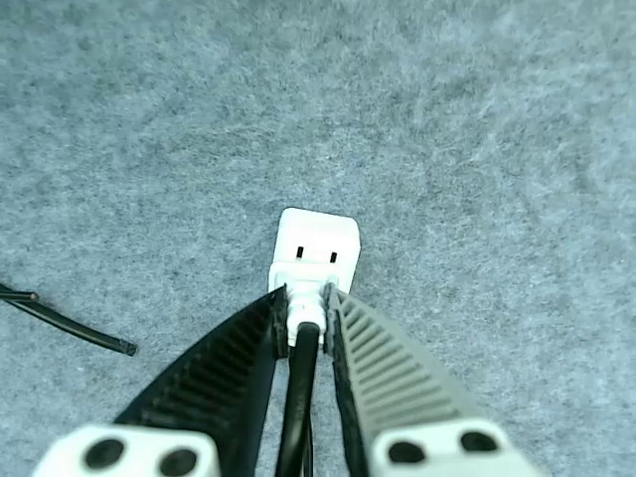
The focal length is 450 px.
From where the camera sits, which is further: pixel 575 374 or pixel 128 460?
pixel 575 374

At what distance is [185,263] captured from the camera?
18.1 cm

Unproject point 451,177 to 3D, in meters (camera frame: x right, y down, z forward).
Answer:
(0.049, -0.023, 0.164)

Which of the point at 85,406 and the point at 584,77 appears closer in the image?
the point at 584,77

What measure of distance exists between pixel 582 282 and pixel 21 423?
268 mm

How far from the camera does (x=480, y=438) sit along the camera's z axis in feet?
0.251

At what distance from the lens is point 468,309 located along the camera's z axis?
7.42 inches

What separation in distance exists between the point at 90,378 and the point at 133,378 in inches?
0.78

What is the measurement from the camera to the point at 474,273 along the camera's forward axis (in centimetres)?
18.1

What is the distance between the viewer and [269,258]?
7.09 inches

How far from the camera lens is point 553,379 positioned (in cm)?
20.4

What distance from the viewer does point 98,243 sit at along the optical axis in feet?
0.585

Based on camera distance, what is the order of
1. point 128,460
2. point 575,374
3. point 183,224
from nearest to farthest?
point 128,460
point 183,224
point 575,374

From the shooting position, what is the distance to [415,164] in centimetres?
16.2

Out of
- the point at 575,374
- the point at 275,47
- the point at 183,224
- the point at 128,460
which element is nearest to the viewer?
the point at 128,460

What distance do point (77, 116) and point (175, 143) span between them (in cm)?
3.5

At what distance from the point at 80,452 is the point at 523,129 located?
0.156 m

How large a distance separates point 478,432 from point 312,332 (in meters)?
0.055

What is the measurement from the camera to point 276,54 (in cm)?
14.8

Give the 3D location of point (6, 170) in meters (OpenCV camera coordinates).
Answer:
(-0.115, -0.026, 0.167)

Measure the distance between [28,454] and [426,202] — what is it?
238 mm

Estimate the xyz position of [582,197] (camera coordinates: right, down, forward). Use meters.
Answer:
(0.098, -0.016, 0.166)
